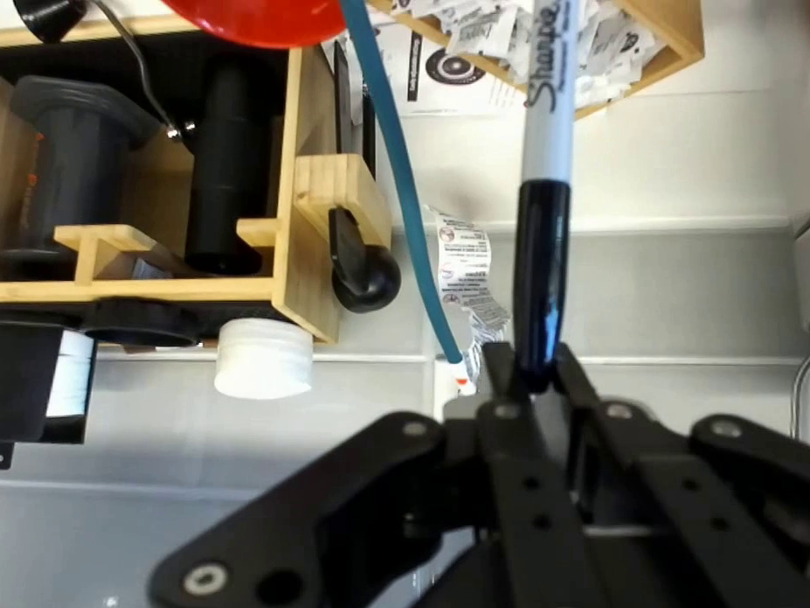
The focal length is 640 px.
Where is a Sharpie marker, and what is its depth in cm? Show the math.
Position in the image: (551, 86)
Edge pixels: (519, 194), (570, 197)
Apparent span = √((570 - 519)² + (197 - 194)²) = 51 px
Actual span ≈ 1.1 cm
Distance = focal length × actual span / apparent span = 640 × 1.1 / 51 = 13.8 cm
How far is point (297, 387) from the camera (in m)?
0.433
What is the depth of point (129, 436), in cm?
51.0
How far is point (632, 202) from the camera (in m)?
0.481
